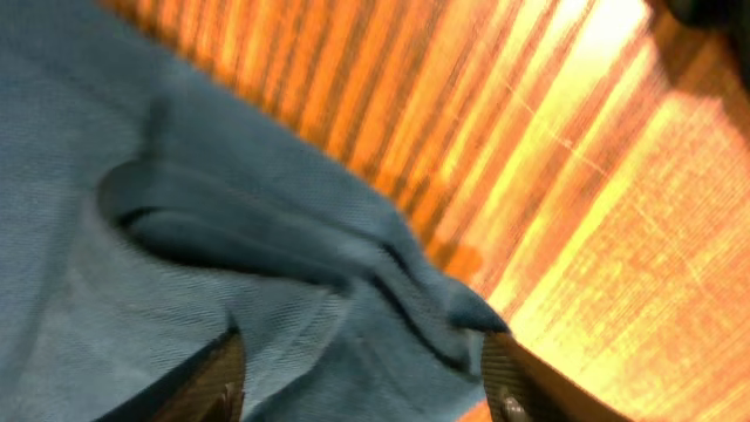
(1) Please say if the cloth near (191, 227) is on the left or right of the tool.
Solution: left
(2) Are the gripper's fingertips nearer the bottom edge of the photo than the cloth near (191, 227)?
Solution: yes
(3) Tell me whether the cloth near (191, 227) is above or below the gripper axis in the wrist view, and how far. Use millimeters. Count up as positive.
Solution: 22
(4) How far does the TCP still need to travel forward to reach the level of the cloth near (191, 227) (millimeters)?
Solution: 23
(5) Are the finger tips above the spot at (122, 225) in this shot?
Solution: no
